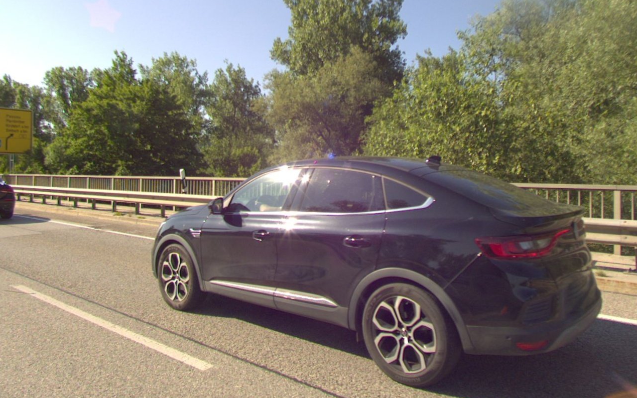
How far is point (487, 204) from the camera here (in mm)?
3126

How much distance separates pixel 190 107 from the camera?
1368 inches

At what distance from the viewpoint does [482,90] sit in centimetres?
975

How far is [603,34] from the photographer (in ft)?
44.8

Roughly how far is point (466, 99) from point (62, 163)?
2531 cm

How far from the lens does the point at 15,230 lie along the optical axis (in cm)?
1188

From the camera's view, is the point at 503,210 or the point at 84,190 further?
the point at 84,190

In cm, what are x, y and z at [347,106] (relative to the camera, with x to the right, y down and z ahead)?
(231, -702, 3840)

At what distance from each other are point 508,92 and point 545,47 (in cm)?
1632

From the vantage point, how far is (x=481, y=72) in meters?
11.0

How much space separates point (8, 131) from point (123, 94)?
731cm

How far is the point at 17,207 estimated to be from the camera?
45.5 ft

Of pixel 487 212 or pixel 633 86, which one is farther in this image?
pixel 633 86

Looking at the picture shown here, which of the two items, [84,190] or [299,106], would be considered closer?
[84,190]

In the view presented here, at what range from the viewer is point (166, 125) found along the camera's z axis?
3127 centimetres

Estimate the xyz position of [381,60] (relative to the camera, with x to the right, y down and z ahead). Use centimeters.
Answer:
(573, -1224, 4432)

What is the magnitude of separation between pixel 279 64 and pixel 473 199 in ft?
153

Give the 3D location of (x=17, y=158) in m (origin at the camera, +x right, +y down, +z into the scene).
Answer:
(-20.77, -2.70, 33.57)

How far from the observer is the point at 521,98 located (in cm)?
947

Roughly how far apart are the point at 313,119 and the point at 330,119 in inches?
68.5

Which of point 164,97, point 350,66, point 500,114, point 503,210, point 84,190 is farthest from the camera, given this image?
point 350,66

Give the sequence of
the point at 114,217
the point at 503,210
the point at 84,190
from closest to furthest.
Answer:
the point at 503,210
the point at 114,217
the point at 84,190

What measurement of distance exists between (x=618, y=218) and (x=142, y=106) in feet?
90.8
